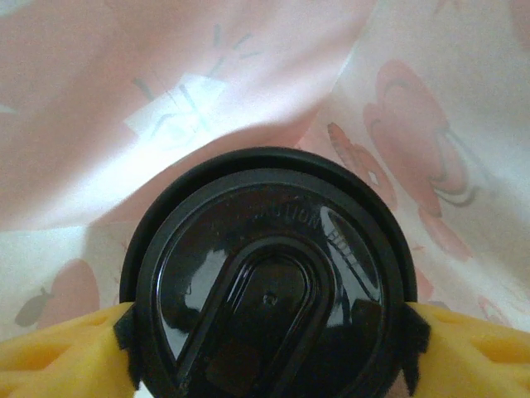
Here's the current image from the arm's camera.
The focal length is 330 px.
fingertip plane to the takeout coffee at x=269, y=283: 0.5 cm
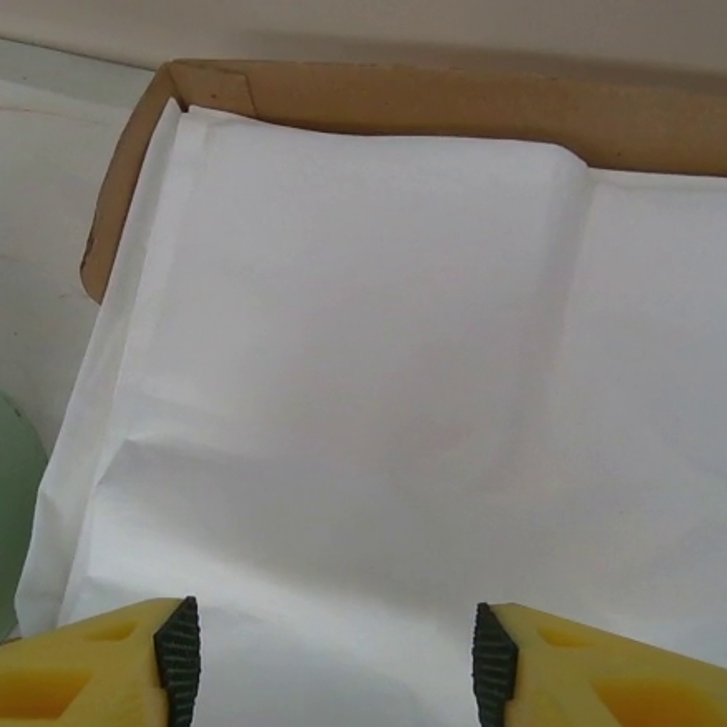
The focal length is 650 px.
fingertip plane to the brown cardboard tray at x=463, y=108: 11.1 cm
